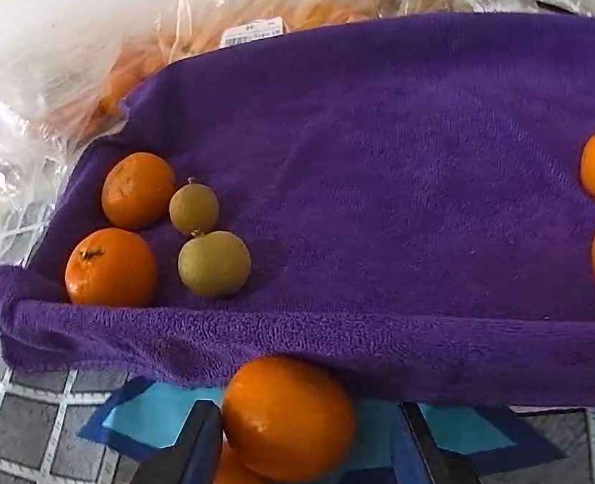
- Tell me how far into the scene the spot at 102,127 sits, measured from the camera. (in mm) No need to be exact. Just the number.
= 294
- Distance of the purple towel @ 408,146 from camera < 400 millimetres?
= yes
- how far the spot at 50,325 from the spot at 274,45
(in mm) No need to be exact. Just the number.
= 205
